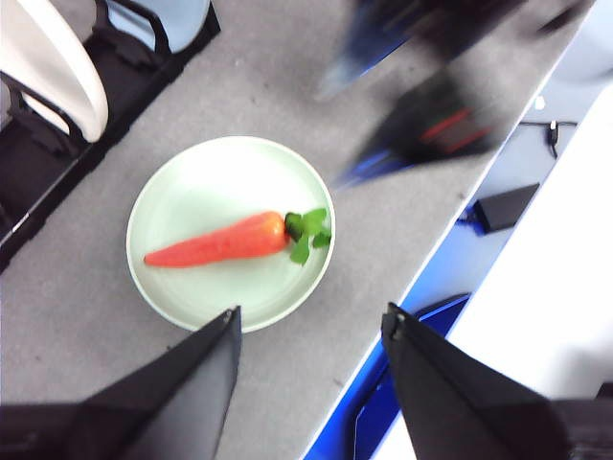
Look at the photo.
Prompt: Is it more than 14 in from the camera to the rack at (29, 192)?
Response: Yep.

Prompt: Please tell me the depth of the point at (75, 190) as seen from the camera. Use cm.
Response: Approx. 46.6 cm.

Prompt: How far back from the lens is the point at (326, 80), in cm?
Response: Approx. 49.4 cm.

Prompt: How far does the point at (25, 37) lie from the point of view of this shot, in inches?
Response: Approx. 16.8 in.

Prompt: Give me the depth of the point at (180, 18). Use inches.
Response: Approx. 18.4 in.

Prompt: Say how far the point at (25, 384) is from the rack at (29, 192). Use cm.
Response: Approx. 19.2 cm.

